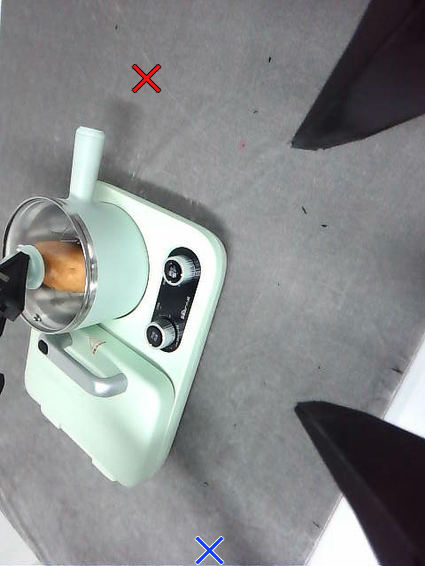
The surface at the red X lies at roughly 521 mm from the camera.
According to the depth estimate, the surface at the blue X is 570 mm from the camera.
